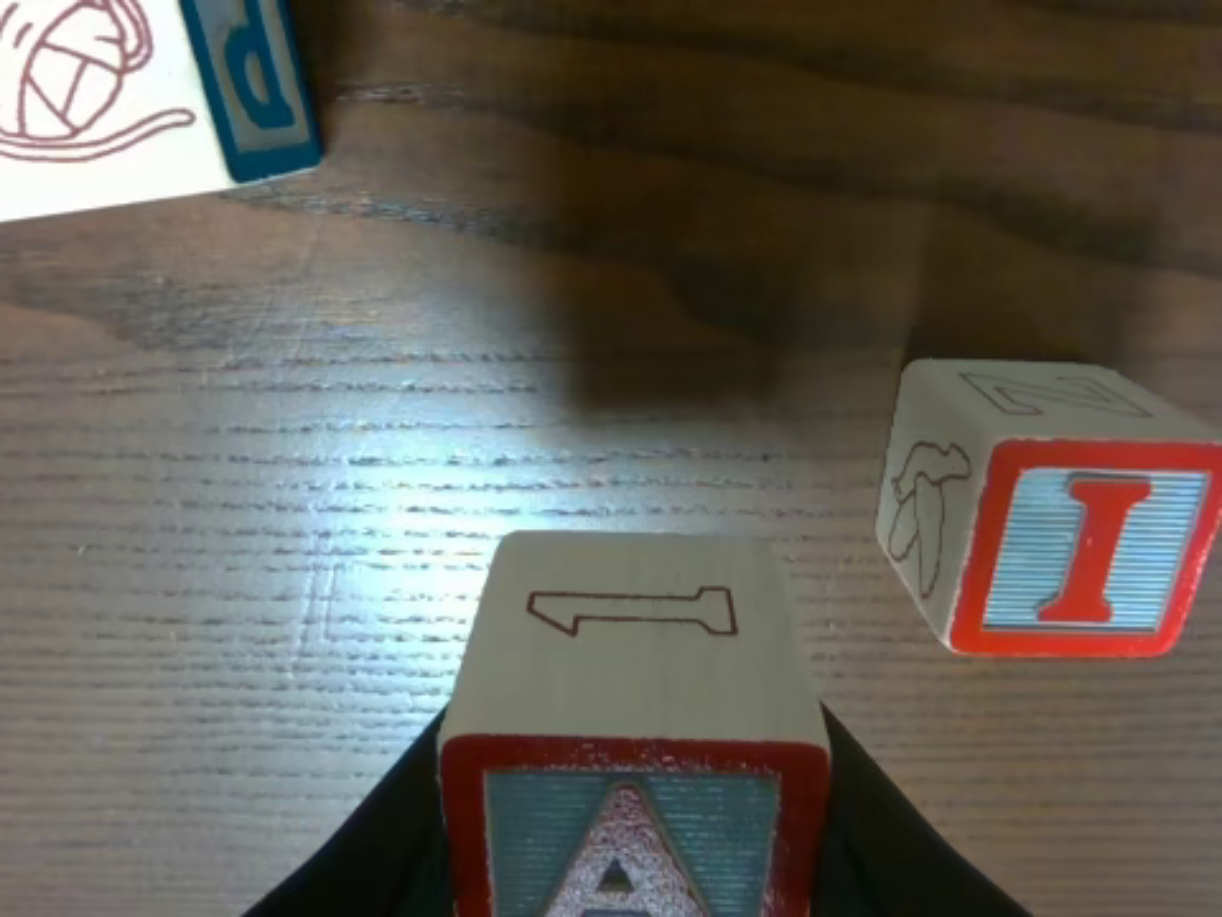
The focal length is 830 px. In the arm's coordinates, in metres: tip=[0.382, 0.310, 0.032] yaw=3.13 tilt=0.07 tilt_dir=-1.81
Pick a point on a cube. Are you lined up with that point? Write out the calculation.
Cube: at (1060, 480)
Spot straight below the gripper: (616, 758)
Offset right in the image ≈ 0.051 m
Offset up in the image ≈ 0.031 m
Image right, in the arm's axes = (cos(yaw), sin(yaw)) = (cos(3.13), sin(3.13)) = (-1.000, 0.012)
Image up, in the arm's axes = (-sin(yaw), cos(yaw)) = (-0.012, -1.000)
Move = offset right × image right + offset up × image up = 0.051 × (-1.000, 0.012) + 0.031 × (-0.012, -1.000) = (-0.051, -0.030) m
New position = tip + move = (0.382, 0.310) + (-0.051, -0.030) = (0.331, 0.280) m
Distance to move = √((-0.051)² + (-0.030)²) = 0.059 m
Lined up (within 0.02 m)? 0.059 ≥ 0.02, so no
